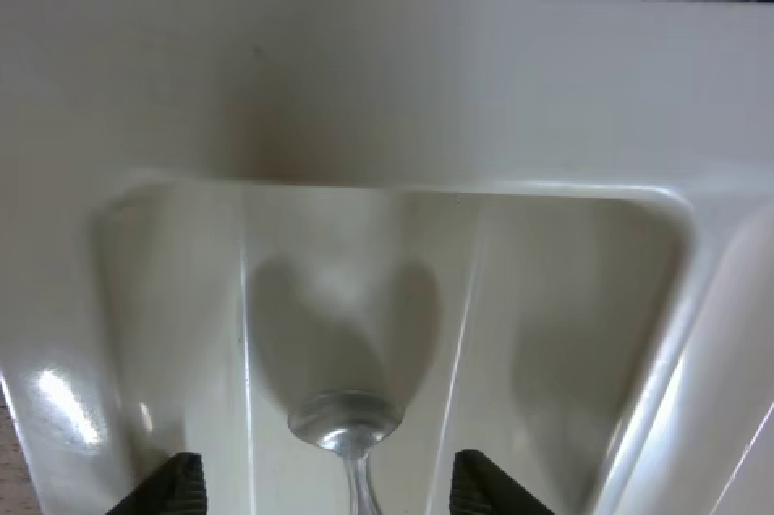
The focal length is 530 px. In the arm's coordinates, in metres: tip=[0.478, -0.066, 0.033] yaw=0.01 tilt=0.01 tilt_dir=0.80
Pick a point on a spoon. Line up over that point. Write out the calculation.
Spoon: at (342, 420)
Where the gripper would land: (328, 362)
Gap right in the image ≈ 0.003 m
Gap up in the image ≈ -0.015 m
Image right, in the arm's axes = (cos(yaw), sin(yaw)) = (cos(0.01), sin(0.01)) = (1.000, 0.010)
Image up, in the arm's axes = (-sin(yaw), cos(yaw)) = (-0.010, 1.000)
Move = gap right * image right + gap up * image up = 0.003 * (1.000, 0.010) + (-0.015) * (-0.010, 1.000) = (0.003, -0.015) m
Target = tip + move = (0.478, -0.066) + (0.003, -0.015) = (0.481, -0.081) m
Length of the move = sqrt(0.003^2 + (-0.015)^2) = 0.015 m
Lined up before moving (within 0.02 m)? 0.015 < 0.02, so yes
